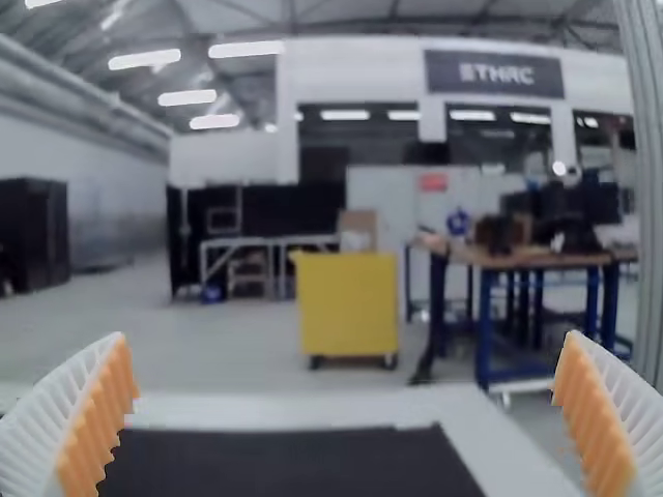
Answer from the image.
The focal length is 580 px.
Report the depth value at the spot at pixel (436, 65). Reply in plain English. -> The camera is 5.83 metres from the spot at pixel (436, 65).
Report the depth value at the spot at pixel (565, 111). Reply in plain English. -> The camera is 5.55 metres from the spot at pixel (565, 111).
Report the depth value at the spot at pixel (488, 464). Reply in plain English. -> The camera is 0.77 metres from the spot at pixel (488, 464).
